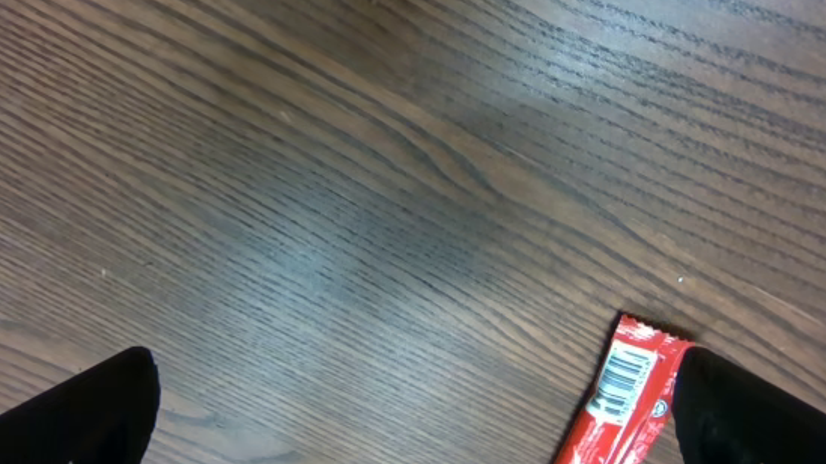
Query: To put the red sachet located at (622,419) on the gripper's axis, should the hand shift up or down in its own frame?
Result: down
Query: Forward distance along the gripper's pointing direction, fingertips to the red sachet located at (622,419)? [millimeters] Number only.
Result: 65
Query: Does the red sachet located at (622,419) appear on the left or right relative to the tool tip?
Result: right
